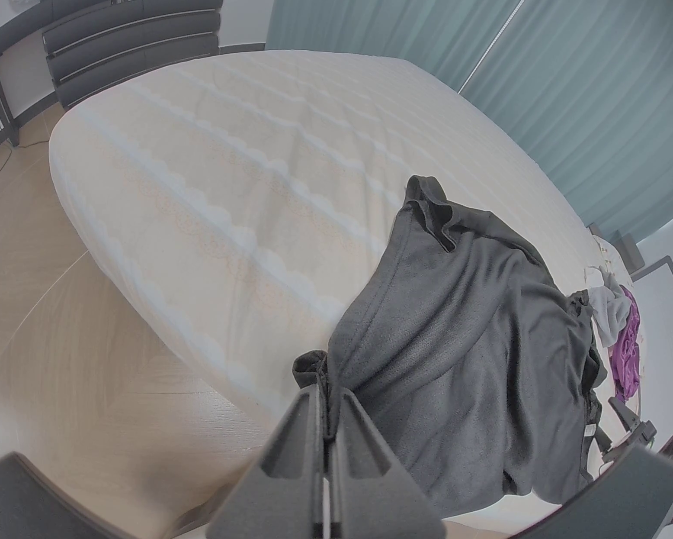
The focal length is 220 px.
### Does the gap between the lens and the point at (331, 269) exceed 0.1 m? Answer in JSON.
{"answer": true}

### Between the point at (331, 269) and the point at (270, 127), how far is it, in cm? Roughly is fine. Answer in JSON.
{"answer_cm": 19}

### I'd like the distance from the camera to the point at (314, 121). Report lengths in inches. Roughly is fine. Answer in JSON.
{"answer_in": 10}

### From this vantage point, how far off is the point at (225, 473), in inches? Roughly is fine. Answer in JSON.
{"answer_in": 14}

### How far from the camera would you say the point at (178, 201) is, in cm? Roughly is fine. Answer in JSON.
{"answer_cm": 15}

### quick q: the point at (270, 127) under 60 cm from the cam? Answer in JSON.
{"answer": true}

